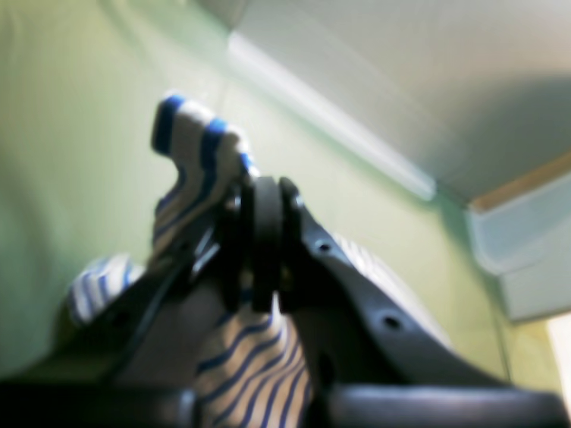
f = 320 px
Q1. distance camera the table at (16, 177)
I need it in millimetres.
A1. 295 mm

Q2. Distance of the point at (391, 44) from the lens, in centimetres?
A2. 57 cm

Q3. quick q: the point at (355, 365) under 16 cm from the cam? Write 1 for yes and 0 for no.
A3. 1

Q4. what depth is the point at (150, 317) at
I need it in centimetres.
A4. 6 cm

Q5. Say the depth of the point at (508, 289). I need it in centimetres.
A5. 68 cm

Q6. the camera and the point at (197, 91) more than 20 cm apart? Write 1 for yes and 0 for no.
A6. 1

